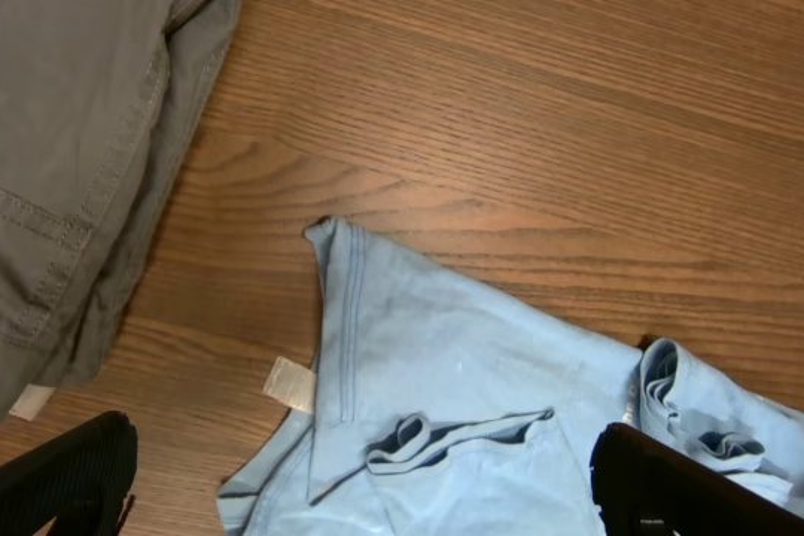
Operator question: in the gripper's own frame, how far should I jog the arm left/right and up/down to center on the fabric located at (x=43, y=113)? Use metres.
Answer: Left 0.134 metres; up 0.043 metres
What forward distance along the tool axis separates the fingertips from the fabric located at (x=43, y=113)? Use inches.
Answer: 5.3 inches
